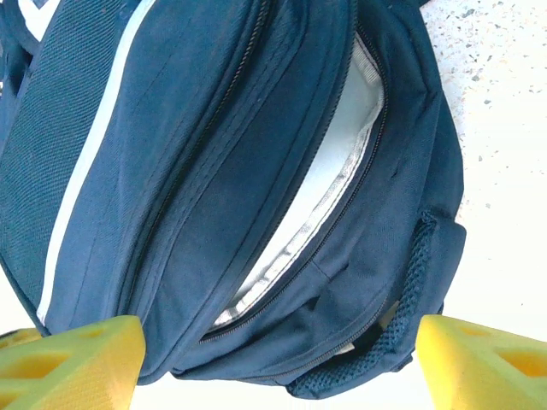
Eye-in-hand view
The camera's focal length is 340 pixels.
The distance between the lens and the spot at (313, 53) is 10.6cm.
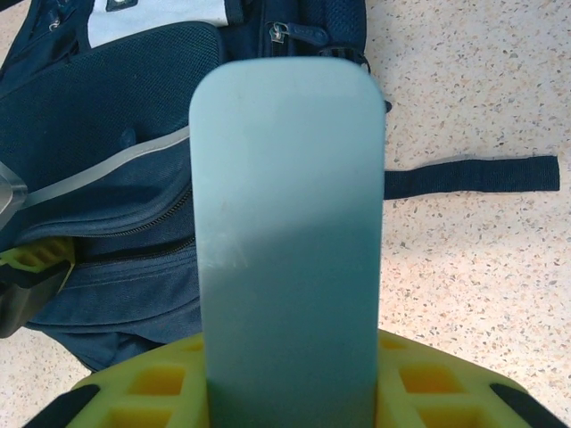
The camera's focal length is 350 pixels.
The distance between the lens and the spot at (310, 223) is 6.1cm.
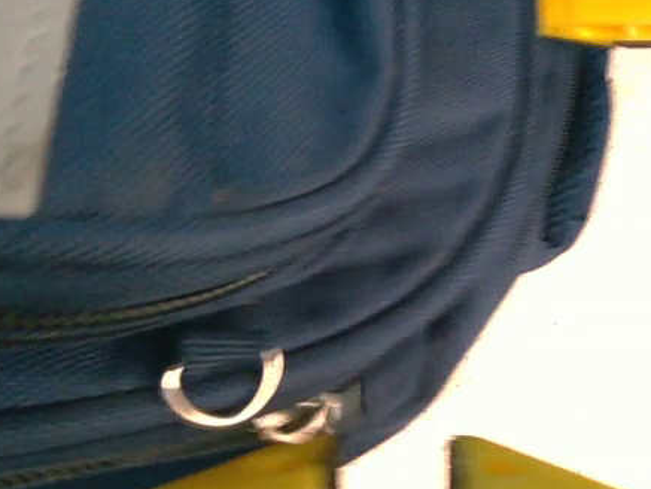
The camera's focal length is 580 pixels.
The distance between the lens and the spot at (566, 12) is 12.9cm.
